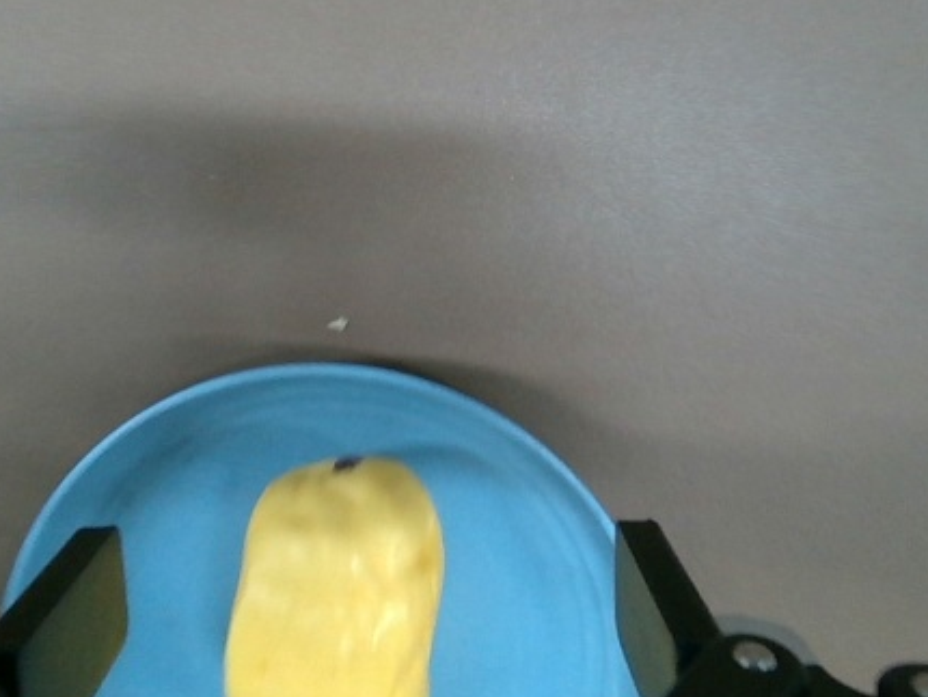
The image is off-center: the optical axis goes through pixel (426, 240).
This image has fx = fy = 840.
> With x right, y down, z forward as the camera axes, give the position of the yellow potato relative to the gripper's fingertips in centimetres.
(-1.2, 3.3, 4.9)
